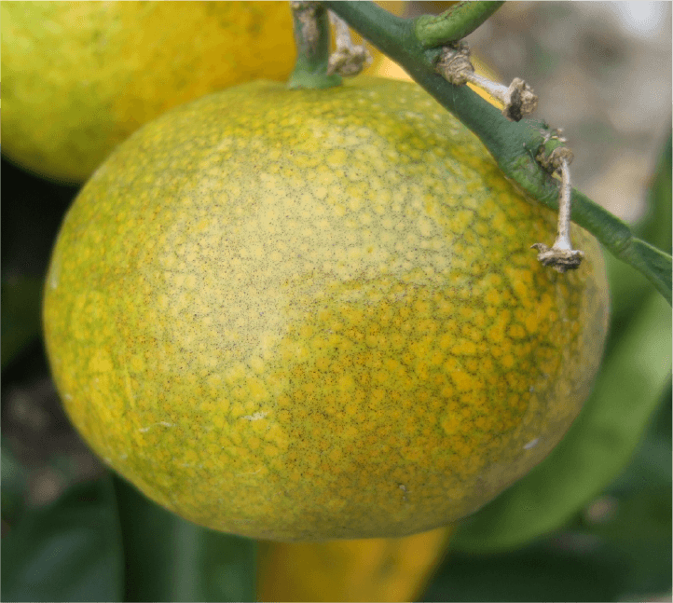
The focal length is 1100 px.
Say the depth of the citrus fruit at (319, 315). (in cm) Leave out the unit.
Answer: 11.2
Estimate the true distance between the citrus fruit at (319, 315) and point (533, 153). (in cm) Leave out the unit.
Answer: 2.9
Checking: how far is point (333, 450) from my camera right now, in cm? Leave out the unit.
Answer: 11.5
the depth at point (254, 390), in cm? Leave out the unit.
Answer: 11.3
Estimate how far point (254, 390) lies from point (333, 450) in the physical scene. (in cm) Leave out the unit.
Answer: 1.1
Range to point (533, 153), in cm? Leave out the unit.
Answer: 11.6
